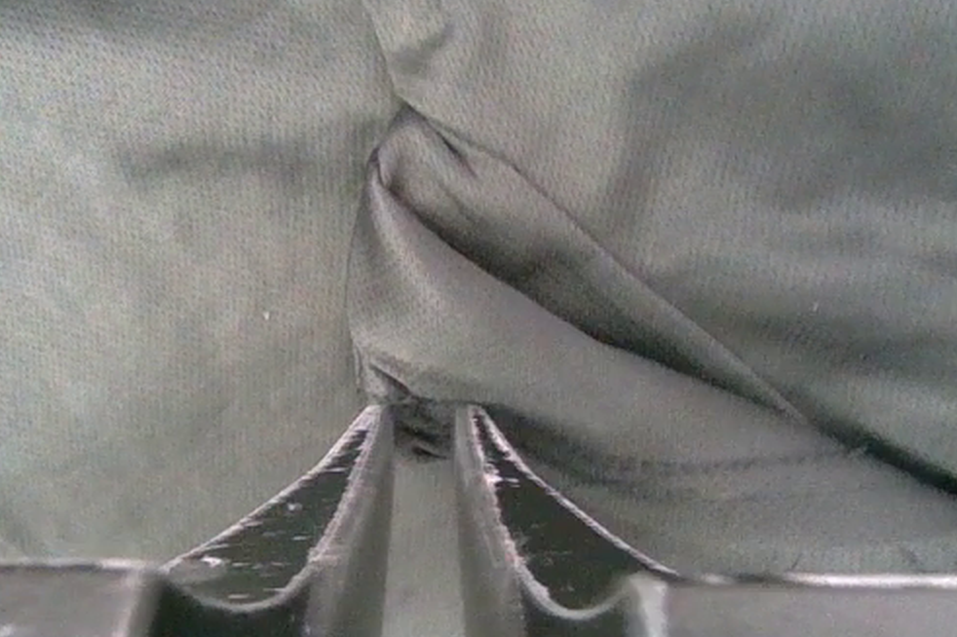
<question>How far does the hand need to go straight ahead to be even with the cloth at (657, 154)? [cm] Leave out the unit.</question>
<answer>2.7</answer>
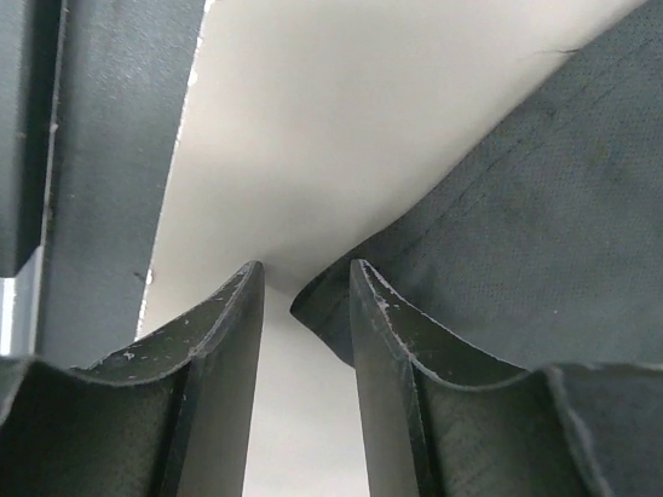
<question>How far does the hand need to go straight ahead to be even with the black fabric at (554, 249)? [cm] Leave out the unit.</question>
<answer>0.9</answer>
